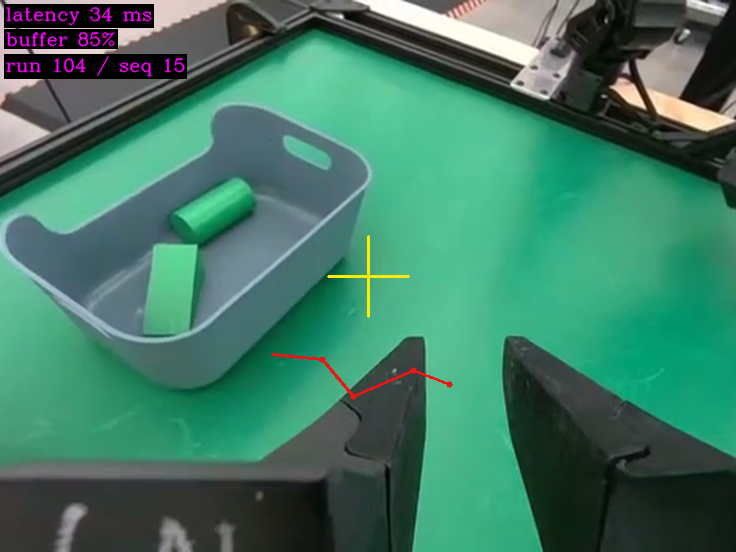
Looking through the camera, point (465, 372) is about 0.355 m away.
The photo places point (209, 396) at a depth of 0.332 m.
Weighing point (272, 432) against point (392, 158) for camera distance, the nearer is point (272, 432).
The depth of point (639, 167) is 0.539 m.
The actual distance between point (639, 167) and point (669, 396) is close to 0.299 m.
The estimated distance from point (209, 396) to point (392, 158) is 0.298 m.
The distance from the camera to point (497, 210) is 0.472 m.
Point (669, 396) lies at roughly 0.348 m from the camera.
